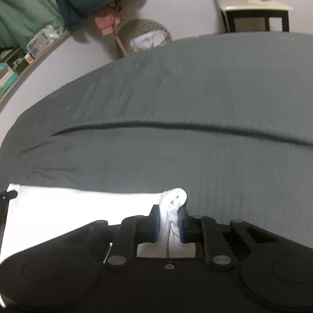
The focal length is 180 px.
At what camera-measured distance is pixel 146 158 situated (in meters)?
0.216

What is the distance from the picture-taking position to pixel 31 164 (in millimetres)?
348

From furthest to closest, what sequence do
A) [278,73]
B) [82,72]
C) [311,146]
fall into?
[82,72] > [278,73] > [311,146]

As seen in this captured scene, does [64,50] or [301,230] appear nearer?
[301,230]

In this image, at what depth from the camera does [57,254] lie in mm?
52

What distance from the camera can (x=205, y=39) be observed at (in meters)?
0.332

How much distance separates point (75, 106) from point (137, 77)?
16.6 cm

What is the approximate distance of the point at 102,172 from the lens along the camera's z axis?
0.234m

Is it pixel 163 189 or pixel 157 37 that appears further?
pixel 157 37

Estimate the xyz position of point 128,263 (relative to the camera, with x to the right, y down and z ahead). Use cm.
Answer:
(-1.0, 3.7, 5.4)

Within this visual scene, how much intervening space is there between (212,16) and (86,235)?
5.040 feet

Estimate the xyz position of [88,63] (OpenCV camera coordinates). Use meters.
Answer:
(-0.526, -0.708, 1.180)

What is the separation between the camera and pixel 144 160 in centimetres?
21.6

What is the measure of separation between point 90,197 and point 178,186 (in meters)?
0.100

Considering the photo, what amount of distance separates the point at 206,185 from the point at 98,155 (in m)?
0.161

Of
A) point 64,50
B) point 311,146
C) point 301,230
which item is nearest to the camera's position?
point 301,230

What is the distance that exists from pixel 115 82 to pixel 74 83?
209mm

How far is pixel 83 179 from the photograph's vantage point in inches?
9.53

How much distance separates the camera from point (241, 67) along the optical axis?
0.786 feet

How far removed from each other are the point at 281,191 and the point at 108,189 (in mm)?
193

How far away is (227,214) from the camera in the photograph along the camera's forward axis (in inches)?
5.77

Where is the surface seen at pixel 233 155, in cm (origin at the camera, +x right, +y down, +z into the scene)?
(8.0, -0.2, 17.4)

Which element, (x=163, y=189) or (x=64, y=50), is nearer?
(x=163, y=189)
